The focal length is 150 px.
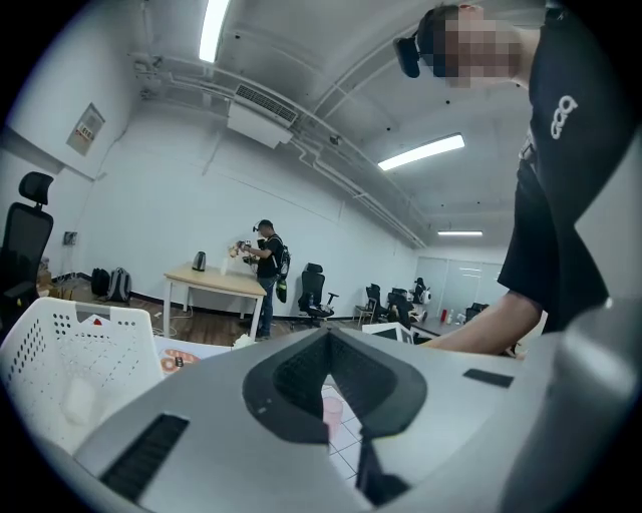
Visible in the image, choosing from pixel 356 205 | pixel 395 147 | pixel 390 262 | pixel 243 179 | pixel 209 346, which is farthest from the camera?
pixel 390 262

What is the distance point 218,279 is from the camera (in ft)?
4.834

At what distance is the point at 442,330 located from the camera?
147.7 centimetres

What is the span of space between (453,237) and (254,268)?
5971 mm

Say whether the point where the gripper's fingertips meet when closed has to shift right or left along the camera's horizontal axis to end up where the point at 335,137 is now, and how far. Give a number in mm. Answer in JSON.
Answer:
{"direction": "right", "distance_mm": 161}

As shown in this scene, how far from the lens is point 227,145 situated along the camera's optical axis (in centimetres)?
190.2

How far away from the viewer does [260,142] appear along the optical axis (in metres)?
2.186

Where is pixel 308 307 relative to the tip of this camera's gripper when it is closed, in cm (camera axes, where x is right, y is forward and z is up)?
(-25.6, 238.4, -82.6)

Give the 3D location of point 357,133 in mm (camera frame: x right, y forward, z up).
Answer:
(642, 2331, 2273)

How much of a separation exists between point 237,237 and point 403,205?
4.550 m

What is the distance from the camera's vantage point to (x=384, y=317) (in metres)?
3.769

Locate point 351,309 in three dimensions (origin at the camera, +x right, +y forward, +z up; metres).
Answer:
(0.728, 3.707, -1.370)

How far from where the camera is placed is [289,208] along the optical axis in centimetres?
263.3

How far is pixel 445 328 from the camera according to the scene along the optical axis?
157.4 cm

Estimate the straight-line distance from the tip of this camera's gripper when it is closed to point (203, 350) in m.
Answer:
0.607

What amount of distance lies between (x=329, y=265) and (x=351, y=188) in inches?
64.24

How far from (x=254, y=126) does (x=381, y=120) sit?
2009mm

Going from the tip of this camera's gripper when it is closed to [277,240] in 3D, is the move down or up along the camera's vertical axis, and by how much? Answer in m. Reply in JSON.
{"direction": "up", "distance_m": 0.250}

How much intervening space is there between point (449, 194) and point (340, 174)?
9.956 feet

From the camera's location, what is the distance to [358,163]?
108.82 inches

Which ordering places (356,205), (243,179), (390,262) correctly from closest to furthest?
1. (243,179)
2. (356,205)
3. (390,262)

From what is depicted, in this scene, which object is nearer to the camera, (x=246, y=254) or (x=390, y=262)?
(x=246, y=254)

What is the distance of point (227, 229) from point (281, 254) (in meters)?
1.002

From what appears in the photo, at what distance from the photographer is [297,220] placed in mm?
2742

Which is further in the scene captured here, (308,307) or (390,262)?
(390,262)

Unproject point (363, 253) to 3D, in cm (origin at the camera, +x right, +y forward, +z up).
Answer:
(103.5, 378.5, 4.2)

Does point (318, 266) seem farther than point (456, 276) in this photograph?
No
